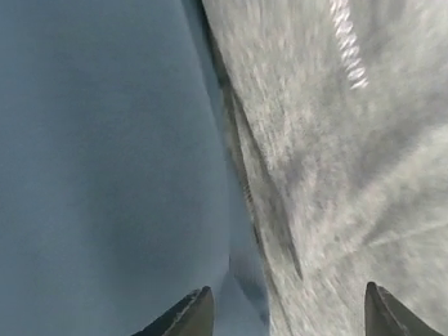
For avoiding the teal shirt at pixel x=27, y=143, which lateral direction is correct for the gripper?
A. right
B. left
A
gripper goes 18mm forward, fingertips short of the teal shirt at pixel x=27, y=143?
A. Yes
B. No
A
